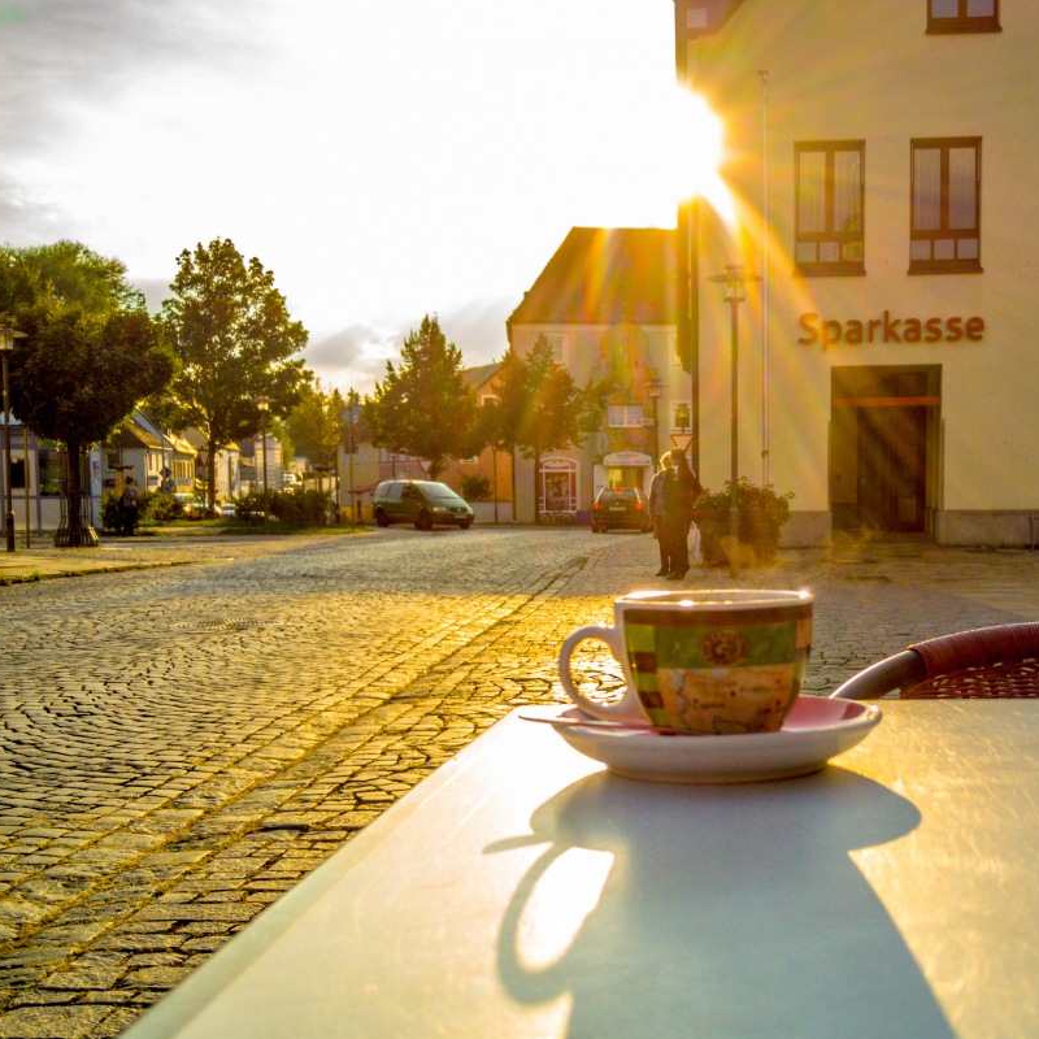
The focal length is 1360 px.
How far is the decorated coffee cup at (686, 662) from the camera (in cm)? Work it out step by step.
Opposite edges: (559, 659), (809, 659)
True size ≈ 22.2 cm
Size in pixels = 809 − 559 = 250 px
Distance = focal length × true size ÷ size in pixels = 1360 × 22.2 ÷ 250 = 120.8 cm
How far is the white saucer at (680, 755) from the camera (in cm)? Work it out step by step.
Opposite edges: (524, 720), (873, 705)
True size ≈ 29.6 cm
Size in pixels = √((873 − 524)² + (720 − 705)²) = 349 px
Distance = focal length × true size ÷ size in pixels = 1360 × 29.6 ÷ 349 = 115.3 cm
